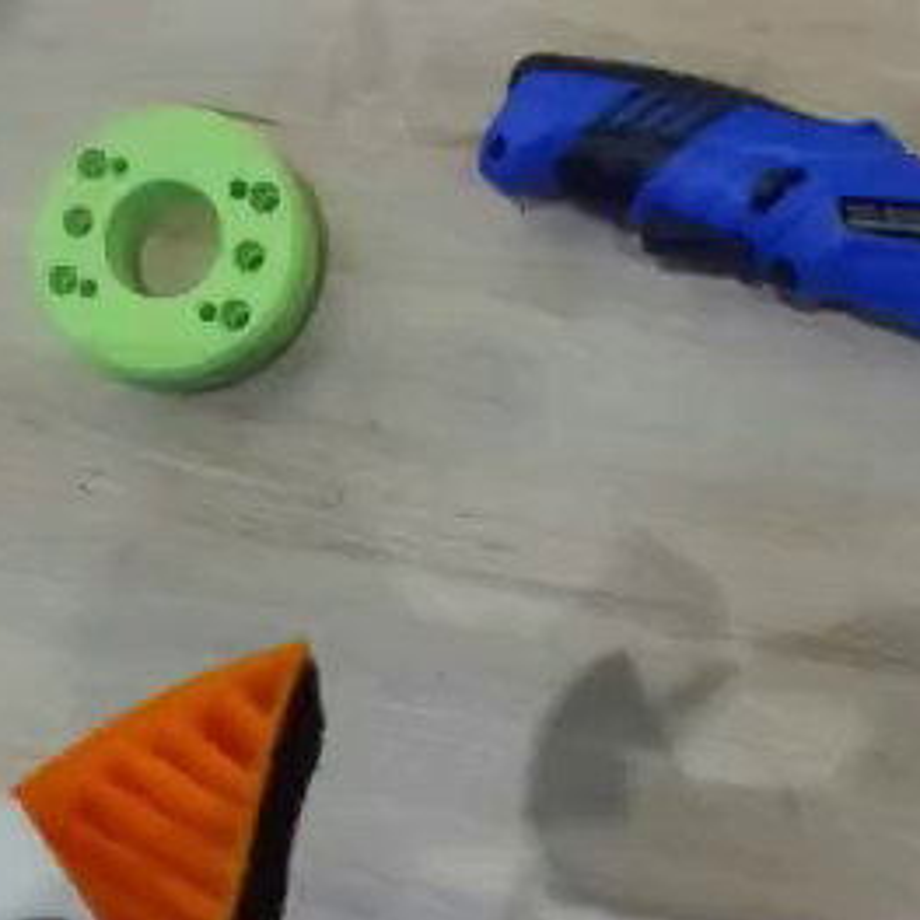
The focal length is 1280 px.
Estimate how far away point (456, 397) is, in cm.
41.0
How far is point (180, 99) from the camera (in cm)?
42.4
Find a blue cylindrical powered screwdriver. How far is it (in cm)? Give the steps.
Position in the image: (771, 194)
Edges: (839, 305), (889, 134)
Apparent size = sqrt((889 - 839)**2 + (305 - 134)**2) = 178 px
Actual size ~ 5.0 cm
Distance = focal length * actual size / apparent size = 1280 * 5.0 / 178 = 36.0 cm
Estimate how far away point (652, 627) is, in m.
0.401
